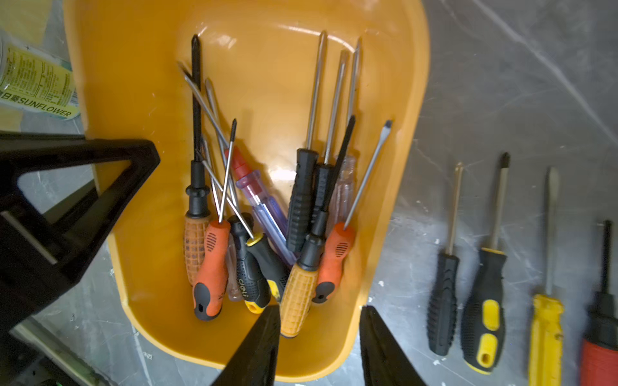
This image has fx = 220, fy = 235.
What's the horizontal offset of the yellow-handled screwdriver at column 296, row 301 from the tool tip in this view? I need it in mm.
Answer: I'd say 12 mm to the left.
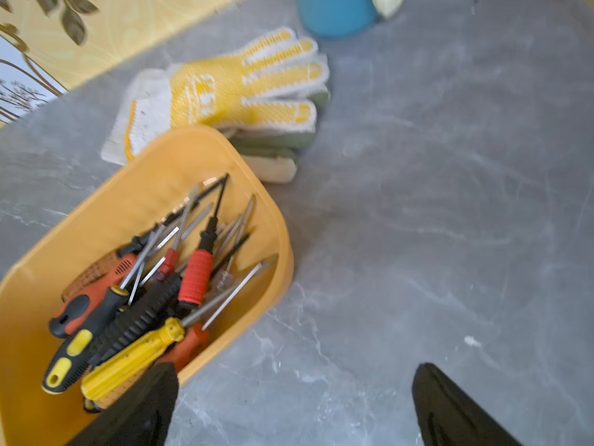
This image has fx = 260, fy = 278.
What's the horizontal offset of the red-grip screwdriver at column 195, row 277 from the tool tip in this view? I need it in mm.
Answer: I'd say 75 mm to the left.
